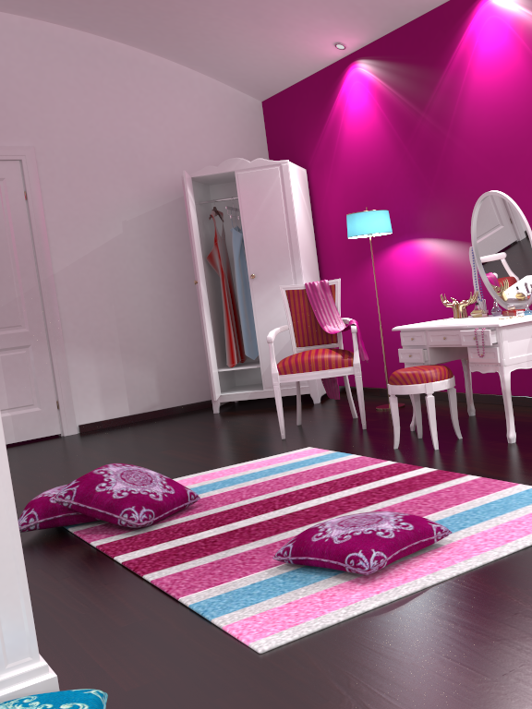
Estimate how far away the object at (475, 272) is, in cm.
466.4
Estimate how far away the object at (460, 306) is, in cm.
467.5
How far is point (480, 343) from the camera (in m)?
3.939
